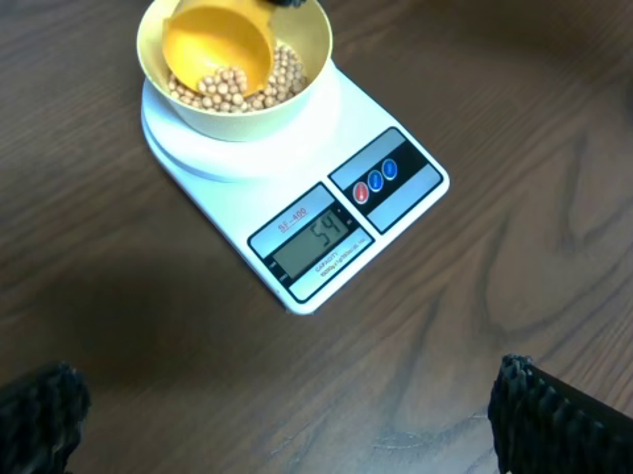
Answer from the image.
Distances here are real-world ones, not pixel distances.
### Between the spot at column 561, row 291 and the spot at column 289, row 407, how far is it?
~20.0 cm.

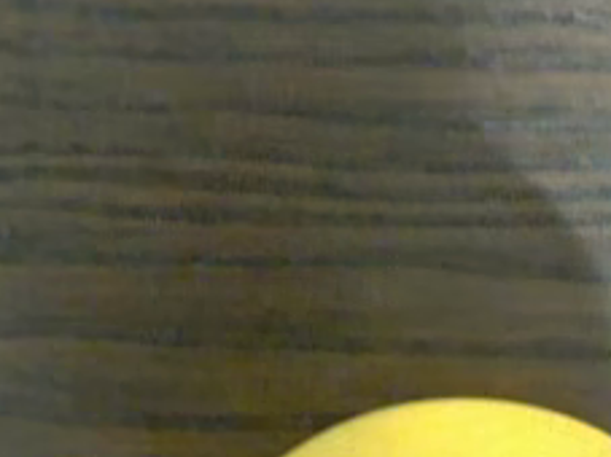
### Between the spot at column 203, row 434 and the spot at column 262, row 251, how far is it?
~2.4 cm.

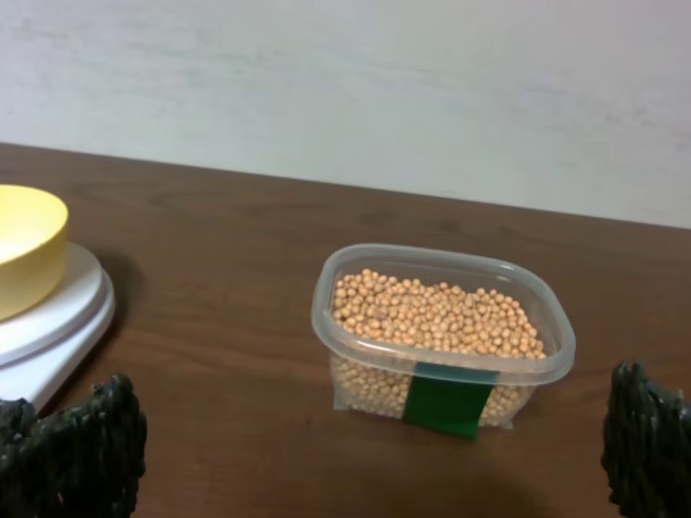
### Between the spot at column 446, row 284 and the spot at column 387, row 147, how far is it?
~29.5 cm.

